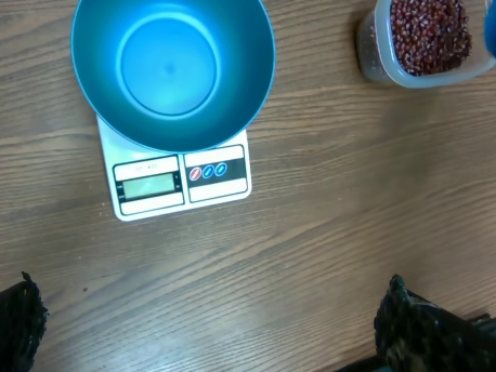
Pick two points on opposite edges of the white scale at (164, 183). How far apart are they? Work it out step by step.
Real size: about 15.0 cm
Edge pixels: (107, 171), (247, 146)
Apparent size = sqrt((247 - 107)^2 + (171 - 146)^2) = 142 px
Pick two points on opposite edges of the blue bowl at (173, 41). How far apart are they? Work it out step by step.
Real size: about 16.3 cm
Edge pixels: (75, 67), (274, 67)
Apparent size = 274 - 75 = 199 px
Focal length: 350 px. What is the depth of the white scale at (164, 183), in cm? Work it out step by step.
Distance from the camera = focal length * real size / apparent size = 350 * 15.0 / 142 = 37.0 cm
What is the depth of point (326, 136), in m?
0.437
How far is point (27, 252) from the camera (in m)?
0.360
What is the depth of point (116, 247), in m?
0.382
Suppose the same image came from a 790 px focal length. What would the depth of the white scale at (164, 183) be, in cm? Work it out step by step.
Distance from the camera = focal length * real size / apparent size = 790 * 15.0 / 142 = 83.5 cm
